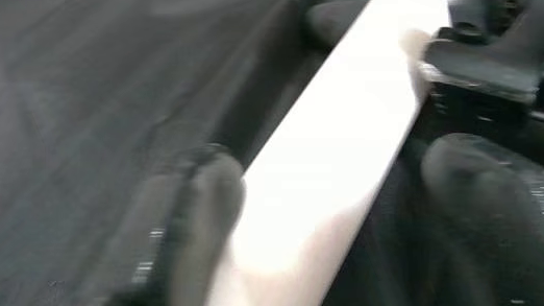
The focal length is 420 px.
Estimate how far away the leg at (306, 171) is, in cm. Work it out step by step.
True size ≈ 3.6 cm
Edge pixels: (262, 149), (371, 205)
Apparent size = √((371 - 262)² + (205 - 149)²) = 123 px
Depth = focal length × true size / apparent size = 420 × 3.6 / 123 = 12.3 cm
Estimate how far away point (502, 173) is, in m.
0.074
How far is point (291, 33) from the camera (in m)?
0.198
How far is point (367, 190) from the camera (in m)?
0.113
